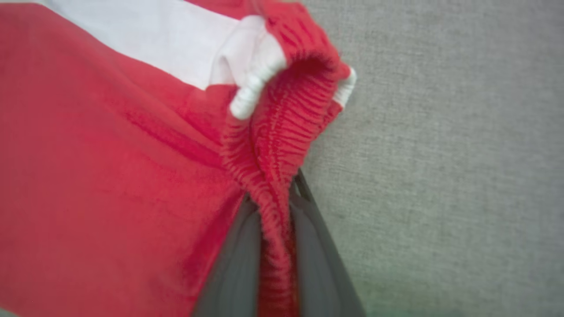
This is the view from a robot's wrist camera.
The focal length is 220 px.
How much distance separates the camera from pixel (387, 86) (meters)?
0.105 m
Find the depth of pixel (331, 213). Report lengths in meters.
0.095 m
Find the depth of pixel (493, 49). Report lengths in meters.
0.107 m
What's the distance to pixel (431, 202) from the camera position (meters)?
0.093 m
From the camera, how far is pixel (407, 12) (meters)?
0.115 m
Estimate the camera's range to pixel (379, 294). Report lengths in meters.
0.089 m
